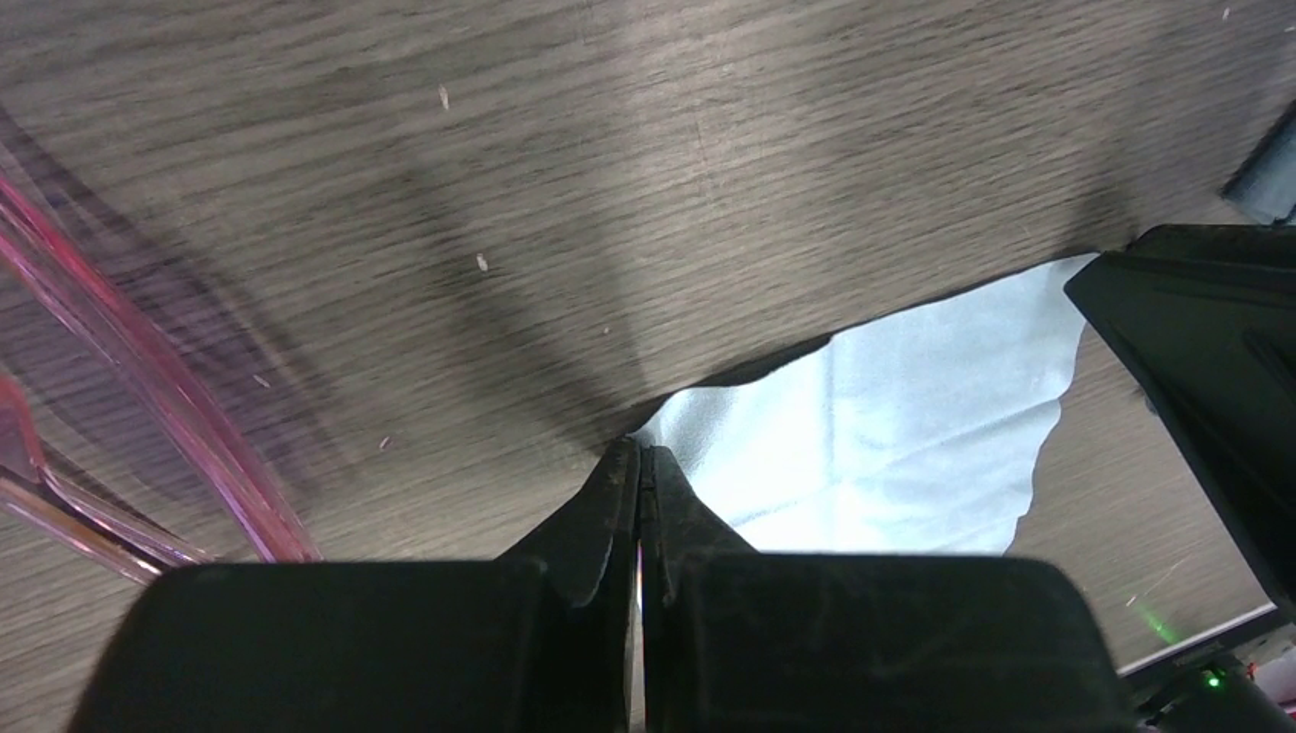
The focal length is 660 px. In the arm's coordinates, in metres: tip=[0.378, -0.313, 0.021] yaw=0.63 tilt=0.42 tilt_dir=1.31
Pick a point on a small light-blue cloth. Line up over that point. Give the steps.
Small light-blue cloth: at (865, 454)
Going straight down, the gripper lands at: (635, 447)
Error right in the image ≈ 0.066 m
Error up in the image ≈ -0.021 m
Image right, in the arm's axes = (cos(yaw), sin(yaw)) = (cos(0.63), sin(0.63)) = (0.808, 0.589)
Image up, in the arm's axes = (-sin(yaw), cos(yaw)) = (-0.589, 0.808)
Move = error right × image right + error up × image up = 0.066 × (0.808, 0.589) + (-0.021) × (-0.589, 0.808) = (0.066, 0.022) m
Target = tip + move = (0.378, -0.313) + (0.066, 0.022) = (0.444, -0.291) m
Length of the move = √(0.066² + 0.022²) = 0.070 m
Lined up to begin with (within 0.02 m)? 0.070 ≥ 0.02, so no
